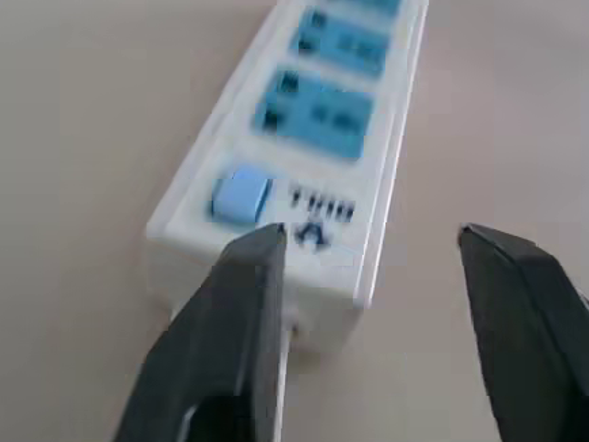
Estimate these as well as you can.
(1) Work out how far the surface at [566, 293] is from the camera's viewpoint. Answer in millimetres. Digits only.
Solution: 72
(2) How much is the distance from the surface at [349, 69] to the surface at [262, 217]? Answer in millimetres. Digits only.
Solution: 67
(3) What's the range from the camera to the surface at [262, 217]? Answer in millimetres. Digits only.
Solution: 138
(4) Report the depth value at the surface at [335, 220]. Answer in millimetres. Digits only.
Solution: 140
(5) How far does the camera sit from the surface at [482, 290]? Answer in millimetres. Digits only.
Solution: 93
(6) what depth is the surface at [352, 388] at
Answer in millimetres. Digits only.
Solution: 146
